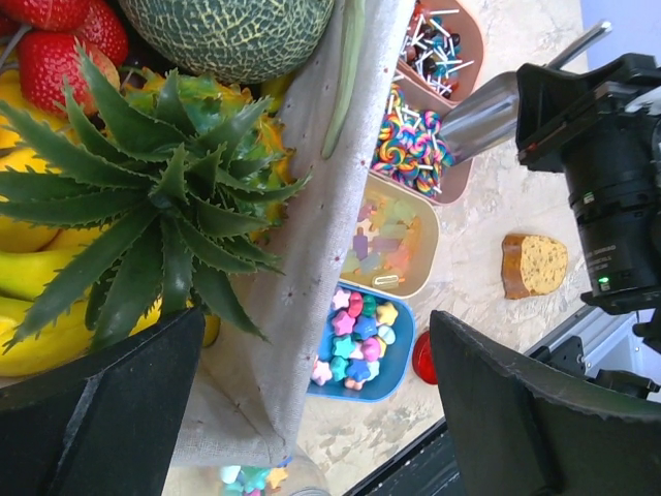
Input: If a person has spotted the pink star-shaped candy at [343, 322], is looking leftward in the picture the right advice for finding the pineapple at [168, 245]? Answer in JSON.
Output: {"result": "yes"}
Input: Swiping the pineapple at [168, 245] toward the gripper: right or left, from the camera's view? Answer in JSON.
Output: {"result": "right"}
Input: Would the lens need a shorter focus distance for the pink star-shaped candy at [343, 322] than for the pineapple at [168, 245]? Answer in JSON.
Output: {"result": "no"}
